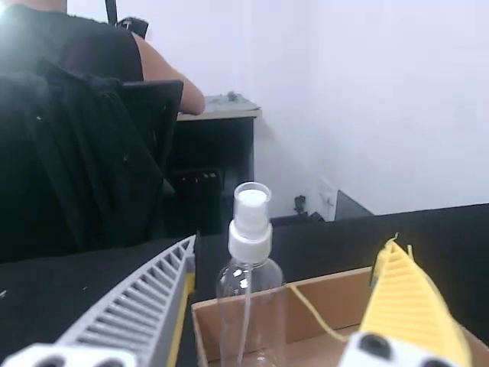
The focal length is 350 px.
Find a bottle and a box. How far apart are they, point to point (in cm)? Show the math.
Bottle: at (250, 288), depth ≈ 19.9 cm
Box: at (340, 294), depth ≈ 26.6 cm
Gap in the image plane ≈ 7.6 cm
Depth gap = 26.6 - 19.9 = 6.7 cm
Straight-line distance = √(gap in the image plane² + depth gap²) = √(7.6² + 6.7²) = 10.1 cm
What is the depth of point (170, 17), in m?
1.633
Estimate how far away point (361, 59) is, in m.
1.089
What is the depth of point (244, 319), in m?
0.202
